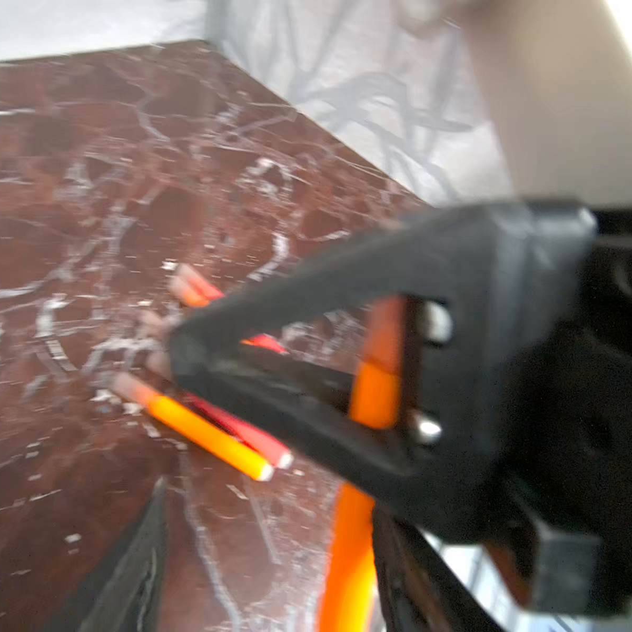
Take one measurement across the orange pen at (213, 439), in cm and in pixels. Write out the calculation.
True size ~ 13.7 cm
Opposite edges: (115, 378), (271, 476)
Size in pixels = sqrt((271 - 115)**2 + (476 - 378)**2) = 184 px
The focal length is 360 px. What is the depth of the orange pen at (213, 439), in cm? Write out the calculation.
Distance from the camera = focal length * true size / size in pixels = 360 * 13.7 / 184 = 26.8 cm
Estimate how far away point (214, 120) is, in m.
0.538
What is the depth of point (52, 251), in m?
0.332
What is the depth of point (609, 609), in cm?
5.6
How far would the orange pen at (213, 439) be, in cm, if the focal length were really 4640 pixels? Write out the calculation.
Distance from the camera = focal length * true size / size in pixels = 4640 * 13.7 / 184 = 345.5 cm
